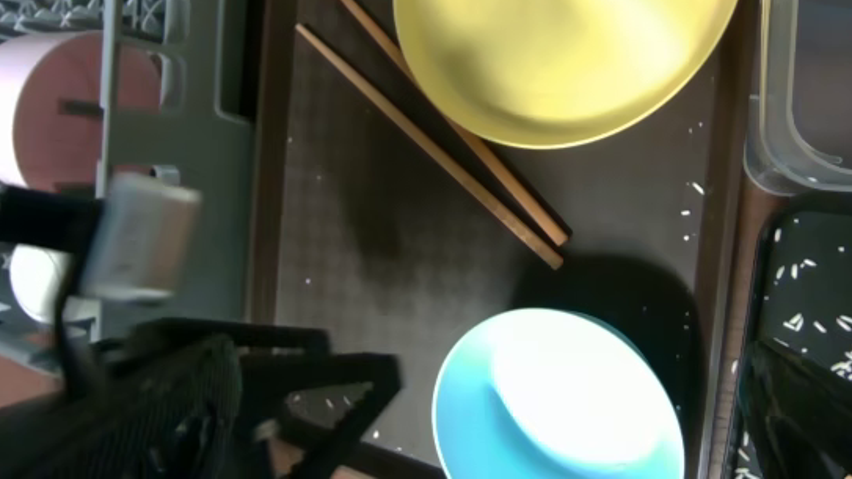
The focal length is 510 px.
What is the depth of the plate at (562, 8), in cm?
27.5
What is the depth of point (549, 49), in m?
0.280
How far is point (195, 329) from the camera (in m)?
0.228
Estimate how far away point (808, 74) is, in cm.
23.0
